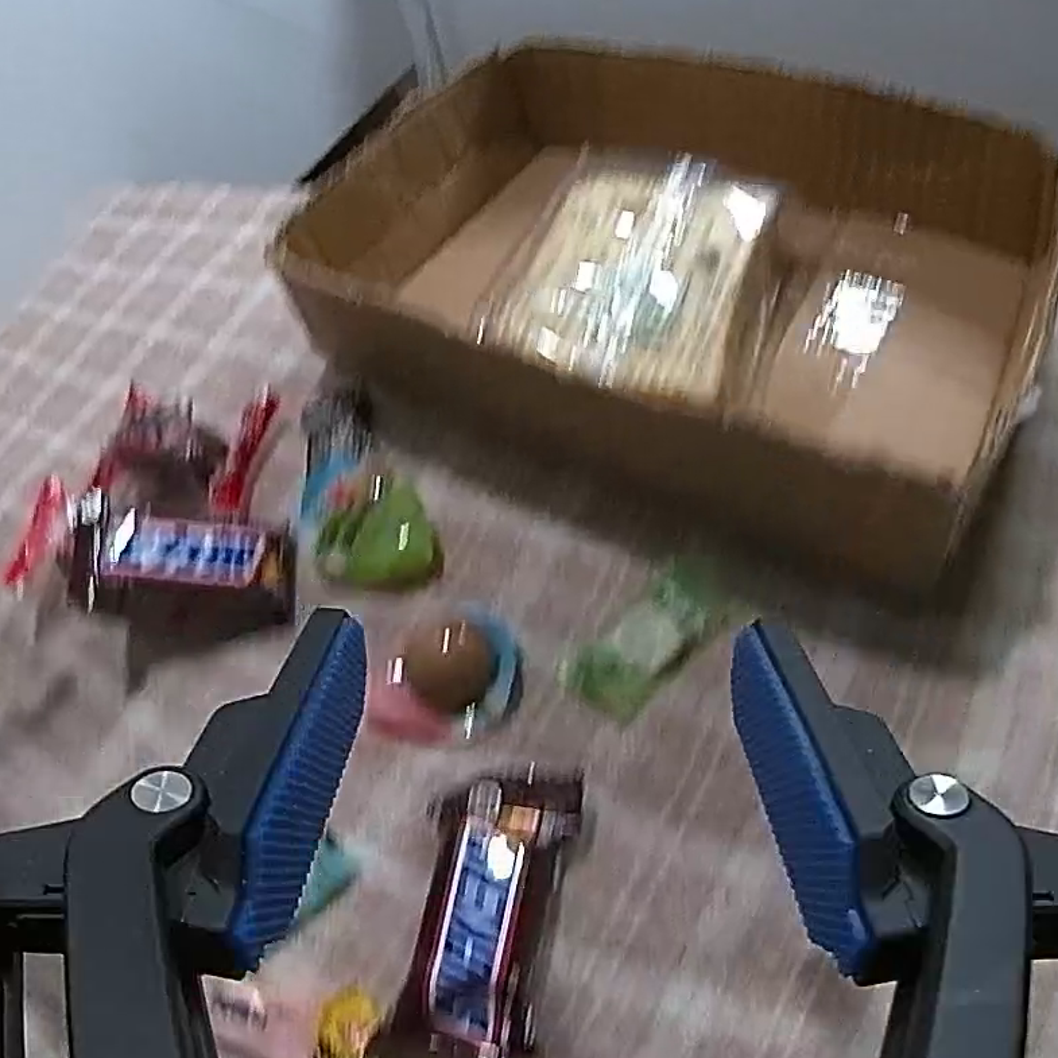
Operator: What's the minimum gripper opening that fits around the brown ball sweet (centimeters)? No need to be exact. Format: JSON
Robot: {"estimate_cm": 3}
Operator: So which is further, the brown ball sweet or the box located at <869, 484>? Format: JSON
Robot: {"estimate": "brown ball sweet"}
